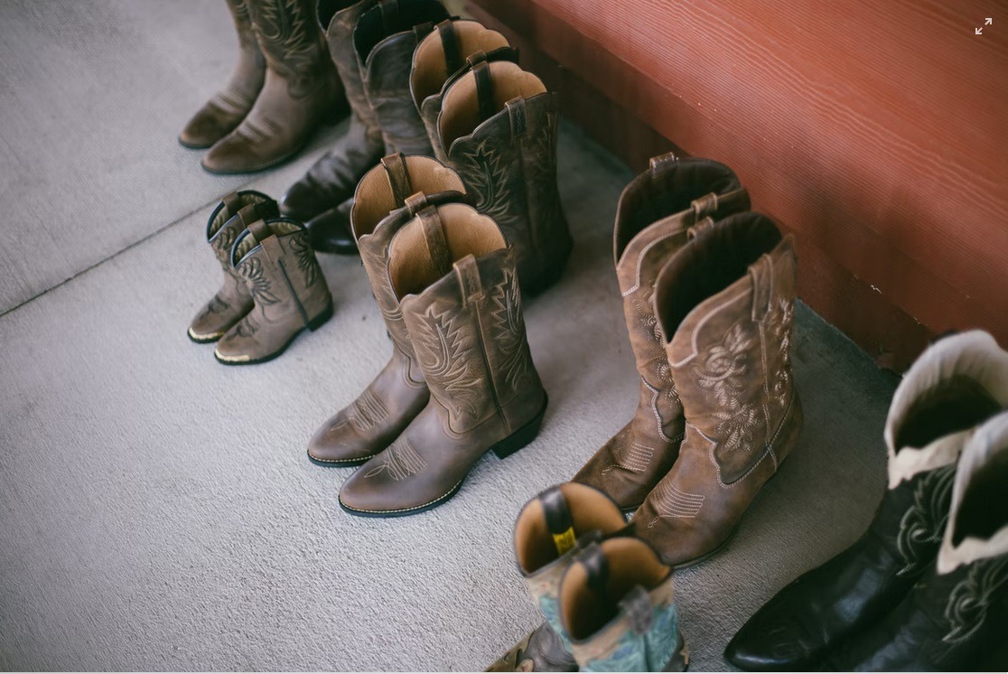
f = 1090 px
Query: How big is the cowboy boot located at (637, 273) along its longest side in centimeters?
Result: Maybe 32.2 centimetres.
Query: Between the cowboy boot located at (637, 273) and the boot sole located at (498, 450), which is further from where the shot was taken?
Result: The farther one is the boot sole.
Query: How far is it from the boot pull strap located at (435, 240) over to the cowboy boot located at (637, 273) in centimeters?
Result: Best guess: 20.1 centimetres.
